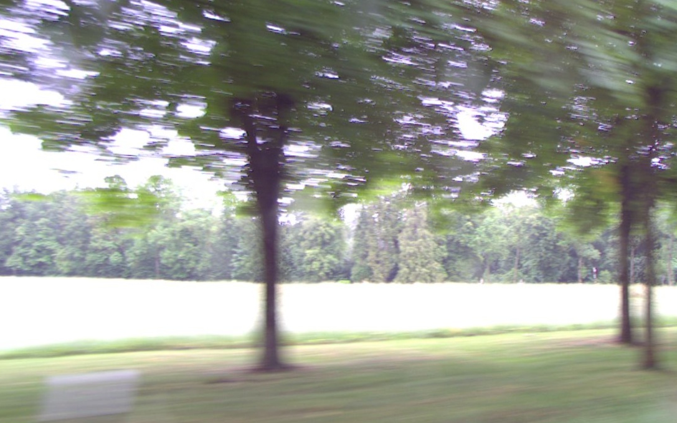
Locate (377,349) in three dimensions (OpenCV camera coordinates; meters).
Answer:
(0.97, 3.26, 14.88)

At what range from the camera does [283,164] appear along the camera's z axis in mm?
12678

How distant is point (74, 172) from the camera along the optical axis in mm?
13495

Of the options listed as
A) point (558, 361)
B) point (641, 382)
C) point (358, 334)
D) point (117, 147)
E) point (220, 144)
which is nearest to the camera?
point (641, 382)

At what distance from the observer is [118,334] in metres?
16.4

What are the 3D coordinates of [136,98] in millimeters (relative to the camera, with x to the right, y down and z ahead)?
(-3015, -1609, 9534)

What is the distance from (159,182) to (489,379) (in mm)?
9317

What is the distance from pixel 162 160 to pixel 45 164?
7.80ft

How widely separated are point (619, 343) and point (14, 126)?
14293mm

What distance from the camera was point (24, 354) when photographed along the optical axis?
14.8 metres

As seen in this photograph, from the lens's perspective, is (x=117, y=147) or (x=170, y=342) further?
(x=170, y=342)

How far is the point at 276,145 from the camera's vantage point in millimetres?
12505

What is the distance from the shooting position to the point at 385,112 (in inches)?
272

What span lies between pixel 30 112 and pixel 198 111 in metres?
4.14

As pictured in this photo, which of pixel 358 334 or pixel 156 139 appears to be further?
pixel 358 334

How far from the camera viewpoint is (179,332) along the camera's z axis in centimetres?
1706

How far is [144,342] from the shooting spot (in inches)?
638

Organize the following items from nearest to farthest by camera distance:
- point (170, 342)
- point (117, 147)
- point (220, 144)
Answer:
point (117, 147), point (220, 144), point (170, 342)

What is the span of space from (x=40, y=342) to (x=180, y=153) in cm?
588

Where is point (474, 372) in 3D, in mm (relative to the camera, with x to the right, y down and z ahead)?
(2197, 2503, 9670)

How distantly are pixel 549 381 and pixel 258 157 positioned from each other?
650 cm

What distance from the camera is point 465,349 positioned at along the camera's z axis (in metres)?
14.8
